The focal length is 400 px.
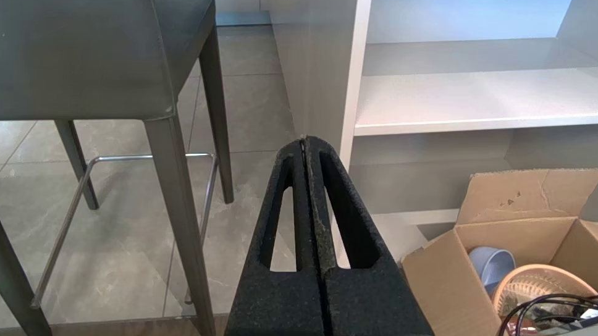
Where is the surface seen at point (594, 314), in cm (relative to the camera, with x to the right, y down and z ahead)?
(51.6, 25.7, 73.0)

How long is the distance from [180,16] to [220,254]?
600 millimetres

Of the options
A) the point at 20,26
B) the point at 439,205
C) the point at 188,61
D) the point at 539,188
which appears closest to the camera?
the point at 20,26

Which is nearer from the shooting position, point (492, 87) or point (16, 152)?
point (492, 87)

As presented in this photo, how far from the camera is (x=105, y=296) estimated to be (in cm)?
92.4

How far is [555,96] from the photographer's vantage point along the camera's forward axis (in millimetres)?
738

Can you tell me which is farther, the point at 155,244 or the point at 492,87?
the point at 155,244

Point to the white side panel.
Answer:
(317,34)

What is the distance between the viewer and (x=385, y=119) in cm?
65.7

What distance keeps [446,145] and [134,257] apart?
0.90 m

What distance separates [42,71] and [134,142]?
1.00m

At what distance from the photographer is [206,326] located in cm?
80.7

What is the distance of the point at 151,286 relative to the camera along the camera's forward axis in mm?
951

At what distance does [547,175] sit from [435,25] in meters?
0.40

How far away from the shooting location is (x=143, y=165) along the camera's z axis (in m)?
1.32

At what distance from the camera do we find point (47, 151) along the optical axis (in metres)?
1.36

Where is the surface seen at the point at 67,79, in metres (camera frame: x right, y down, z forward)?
(-0.287, -0.110, 0.473)

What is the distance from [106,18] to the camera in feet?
1.41
